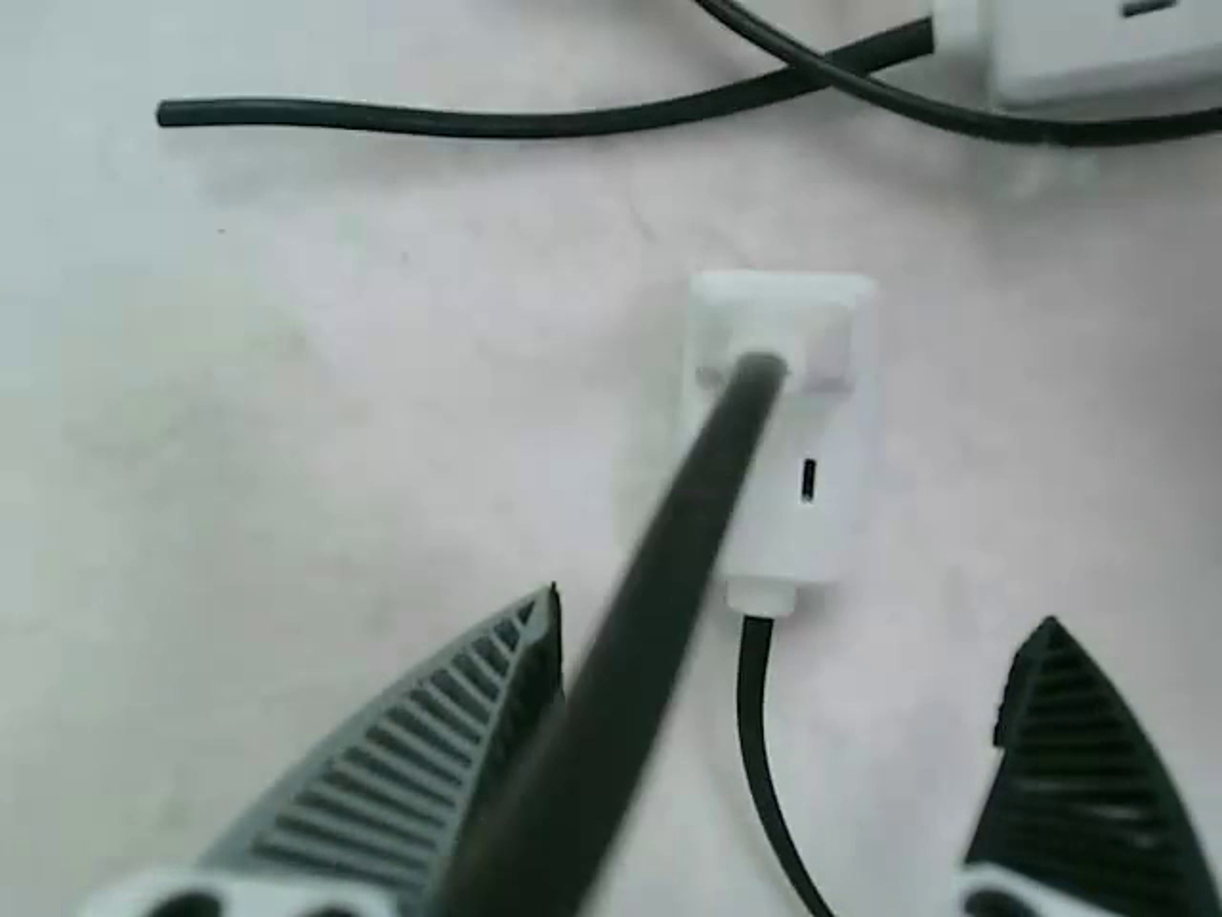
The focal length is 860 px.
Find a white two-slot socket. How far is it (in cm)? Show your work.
Position in the image: (799, 505)
Opposite edges: (779, 274), (779, 616)
Size in pixels = 616 - 274 = 342 px
Real size ~ 6.1 cm
Distance = focal length * real size / size in pixels = 860 * 6.1 / 342 = 15.3 cm
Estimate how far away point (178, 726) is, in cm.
18.8
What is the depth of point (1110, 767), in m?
0.088
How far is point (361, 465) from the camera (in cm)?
17.0
